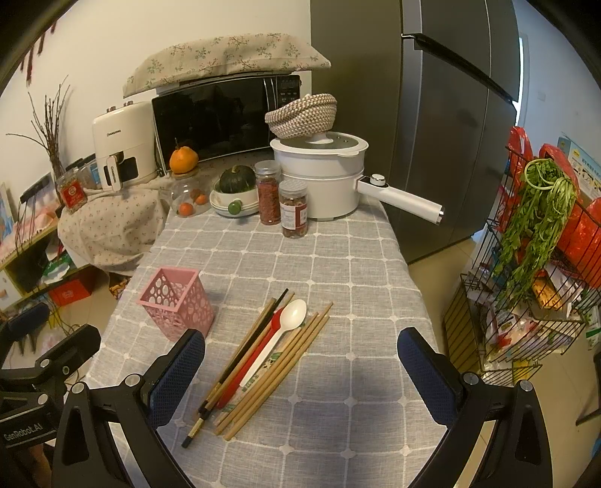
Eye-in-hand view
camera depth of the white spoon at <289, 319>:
34 cm
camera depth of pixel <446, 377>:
6 cm
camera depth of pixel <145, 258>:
47 cm
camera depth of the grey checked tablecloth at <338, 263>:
45 cm
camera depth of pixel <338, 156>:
43 cm
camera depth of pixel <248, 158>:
68 cm
